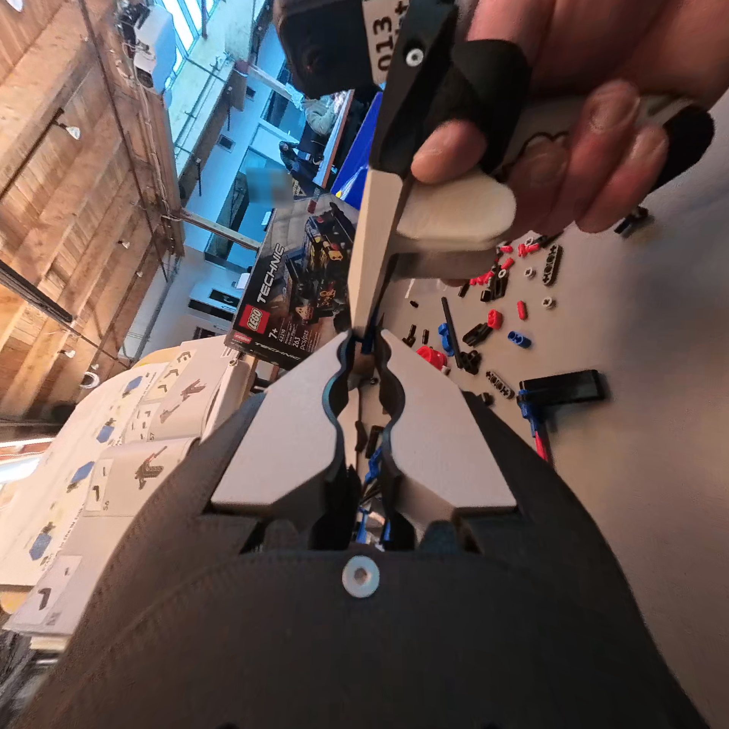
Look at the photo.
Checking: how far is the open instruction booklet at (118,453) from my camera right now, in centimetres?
That's 35.0 cm.

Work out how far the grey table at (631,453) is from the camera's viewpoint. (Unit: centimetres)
I'd say 14.5 cm.

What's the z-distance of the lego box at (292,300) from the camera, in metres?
Maybe 0.390 m.

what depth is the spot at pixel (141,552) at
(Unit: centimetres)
Depth: 5.6 cm.

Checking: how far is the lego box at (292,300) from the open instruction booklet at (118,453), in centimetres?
Roughly 26.7 cm in a straight line.

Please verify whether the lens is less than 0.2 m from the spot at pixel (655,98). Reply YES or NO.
YES

